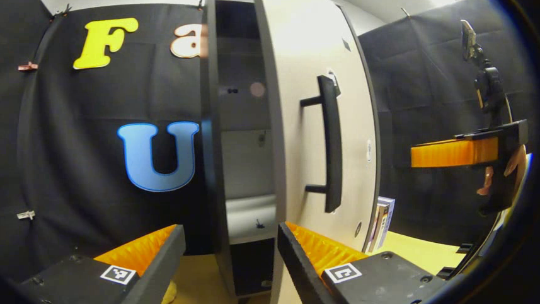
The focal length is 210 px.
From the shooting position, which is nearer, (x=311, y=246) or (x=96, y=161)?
(x=311, y=246)

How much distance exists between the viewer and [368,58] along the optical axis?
1.198 m

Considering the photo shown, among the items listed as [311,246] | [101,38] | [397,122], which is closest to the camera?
[311,246]

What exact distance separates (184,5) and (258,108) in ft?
2.647

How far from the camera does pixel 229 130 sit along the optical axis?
631mm

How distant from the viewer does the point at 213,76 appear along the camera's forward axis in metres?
0.305

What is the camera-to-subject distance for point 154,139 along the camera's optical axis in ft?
2.175

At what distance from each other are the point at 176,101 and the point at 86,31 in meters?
0.663

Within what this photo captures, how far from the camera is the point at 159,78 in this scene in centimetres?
67.1

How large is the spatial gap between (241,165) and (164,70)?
54.5 centimetres

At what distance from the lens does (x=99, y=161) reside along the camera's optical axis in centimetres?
56.3

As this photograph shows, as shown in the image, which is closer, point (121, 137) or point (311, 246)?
point (311, 246)

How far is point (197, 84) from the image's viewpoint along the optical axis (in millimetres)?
747

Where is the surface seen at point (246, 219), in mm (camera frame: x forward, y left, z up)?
(464, 50, -188)

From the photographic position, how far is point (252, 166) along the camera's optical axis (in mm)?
665

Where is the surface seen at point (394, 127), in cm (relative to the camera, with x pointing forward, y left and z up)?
(113.4, -82.4, 14.8)

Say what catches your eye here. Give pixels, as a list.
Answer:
- half-open cabinet door (312, 90)

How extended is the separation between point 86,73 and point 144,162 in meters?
0.517
